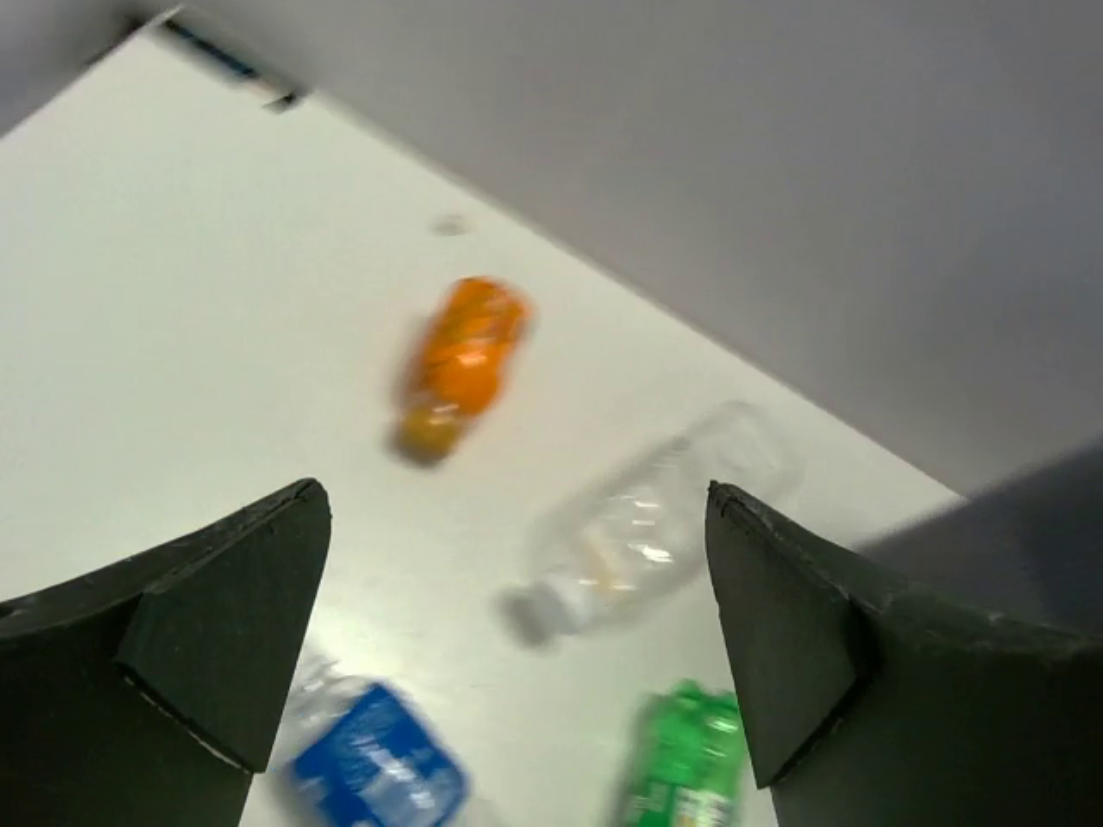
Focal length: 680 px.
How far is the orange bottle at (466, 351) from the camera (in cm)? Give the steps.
True size ≈ 12.9 cm
Edge pixels: (422, 459), (495, 283)
Size in pixels = √((495 - 422)² + (459 - 283)²) = 191 px
Depth = focal length × true size / size in pixels = 680 × 12.9 / 191 = 45.9 cm
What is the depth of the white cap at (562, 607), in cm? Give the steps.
True size ≈ 3.9 cm
Edge pixels: (558, 569), (566, 632)
Size in pixels = √((566 - 558)² + (632 - 569)²) = 64 px
Depth = focal length × true size / size in pixels = 680 × 3.9 / 64 = 41.4 cm
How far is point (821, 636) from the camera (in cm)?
8.6
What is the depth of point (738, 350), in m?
0.670
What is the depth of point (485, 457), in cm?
48.2
